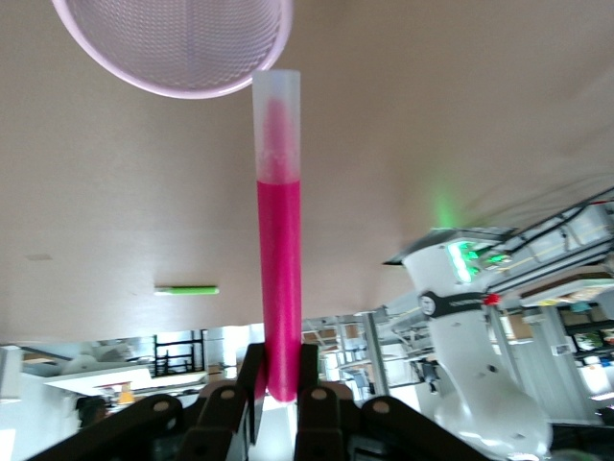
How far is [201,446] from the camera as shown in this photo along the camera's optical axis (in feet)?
0.292

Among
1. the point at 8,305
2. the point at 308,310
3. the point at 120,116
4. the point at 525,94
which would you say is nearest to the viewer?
the point at 120,116

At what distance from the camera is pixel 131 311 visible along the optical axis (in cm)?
89.7

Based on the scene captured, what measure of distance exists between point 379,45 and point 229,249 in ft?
1.410

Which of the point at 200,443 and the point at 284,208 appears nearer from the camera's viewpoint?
the point at 200,443

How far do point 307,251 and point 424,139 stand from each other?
0.342 meters

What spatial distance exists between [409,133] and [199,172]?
0.778 feet

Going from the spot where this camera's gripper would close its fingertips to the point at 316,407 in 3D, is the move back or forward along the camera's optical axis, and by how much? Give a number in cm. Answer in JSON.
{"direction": "back", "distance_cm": 5.3}

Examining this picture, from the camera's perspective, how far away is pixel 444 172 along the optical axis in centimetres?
50.3

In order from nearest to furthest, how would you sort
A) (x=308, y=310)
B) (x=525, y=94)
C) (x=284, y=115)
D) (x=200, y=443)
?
(x=200, y=443) → (x=284, y=115) → (x=525, y=94) → (x=308, y=310)

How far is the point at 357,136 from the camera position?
0.400 meters

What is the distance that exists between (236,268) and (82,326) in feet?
1.740

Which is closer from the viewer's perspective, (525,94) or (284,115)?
(284,115)

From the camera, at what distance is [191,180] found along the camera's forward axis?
42.6 centimetres

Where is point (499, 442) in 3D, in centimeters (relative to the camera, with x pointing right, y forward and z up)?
(30.1, 58.2, -33.3)

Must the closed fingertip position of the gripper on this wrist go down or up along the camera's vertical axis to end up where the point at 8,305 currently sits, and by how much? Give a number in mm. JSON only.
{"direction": "down", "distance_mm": 85}

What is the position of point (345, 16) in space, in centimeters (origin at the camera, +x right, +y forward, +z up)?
(2.6, 26.6, 15.5)

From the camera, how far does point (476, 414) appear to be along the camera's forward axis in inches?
24.26

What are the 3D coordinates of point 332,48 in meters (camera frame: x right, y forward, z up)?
(0.018, 0.289, 0.144)

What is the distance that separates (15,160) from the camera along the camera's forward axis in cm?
35.0

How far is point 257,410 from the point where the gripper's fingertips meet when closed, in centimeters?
2.7

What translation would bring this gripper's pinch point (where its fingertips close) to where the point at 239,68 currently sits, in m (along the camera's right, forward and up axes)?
(-0.025, 0.024, 0.143)

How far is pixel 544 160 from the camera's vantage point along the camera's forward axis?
516 mm

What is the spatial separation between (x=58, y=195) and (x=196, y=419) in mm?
400

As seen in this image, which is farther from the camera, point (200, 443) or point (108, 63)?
point (108, 63)

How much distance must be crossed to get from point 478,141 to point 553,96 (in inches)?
3.37

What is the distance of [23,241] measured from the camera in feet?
1.627
